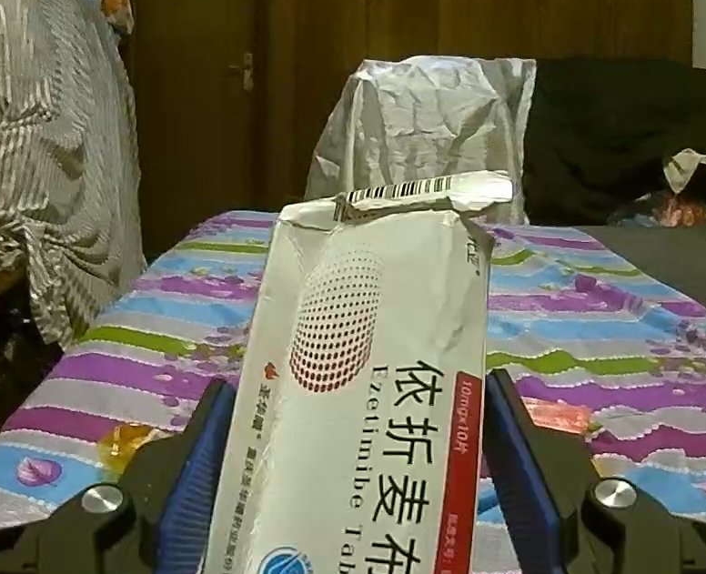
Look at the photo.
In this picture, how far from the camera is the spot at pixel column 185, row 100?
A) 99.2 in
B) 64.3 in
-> A)
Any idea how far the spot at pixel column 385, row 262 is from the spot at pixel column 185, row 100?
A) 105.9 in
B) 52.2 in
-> A)
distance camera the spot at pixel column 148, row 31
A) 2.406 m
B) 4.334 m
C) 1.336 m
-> A)
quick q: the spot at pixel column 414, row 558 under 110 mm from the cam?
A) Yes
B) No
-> A)
